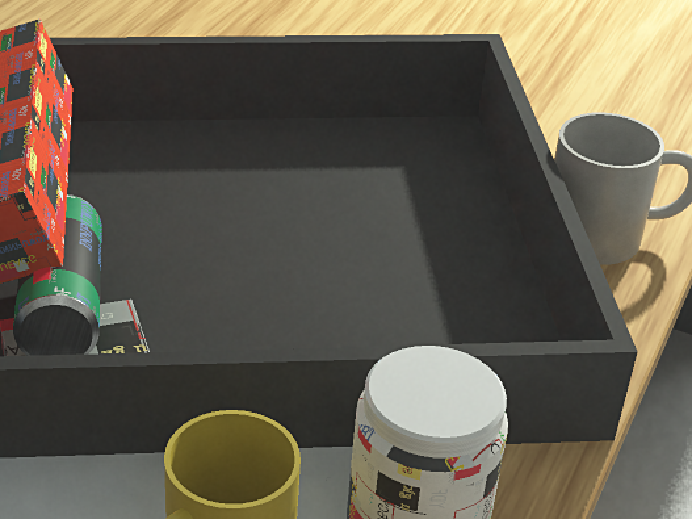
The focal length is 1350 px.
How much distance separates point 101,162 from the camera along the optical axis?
3.538 ft

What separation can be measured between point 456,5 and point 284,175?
0.354m

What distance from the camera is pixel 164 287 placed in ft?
3.140

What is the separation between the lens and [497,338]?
36.87 inches

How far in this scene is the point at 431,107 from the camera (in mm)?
1159

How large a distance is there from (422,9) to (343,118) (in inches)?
8.98

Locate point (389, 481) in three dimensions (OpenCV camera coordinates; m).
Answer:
(0.023, 0.118, 0.722)

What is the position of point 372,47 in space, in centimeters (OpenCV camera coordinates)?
(2.1, -17.4, 111.7)

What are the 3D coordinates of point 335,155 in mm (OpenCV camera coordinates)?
(-9, -85, 1107)

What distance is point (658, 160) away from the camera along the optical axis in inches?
38.54

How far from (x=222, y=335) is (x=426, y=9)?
1.740 ft

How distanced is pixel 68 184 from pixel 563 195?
381 mm

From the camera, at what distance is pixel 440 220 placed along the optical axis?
1044 mm

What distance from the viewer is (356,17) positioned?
130.8 centimetres

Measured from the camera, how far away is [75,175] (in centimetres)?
106.1

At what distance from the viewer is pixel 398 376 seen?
734mm
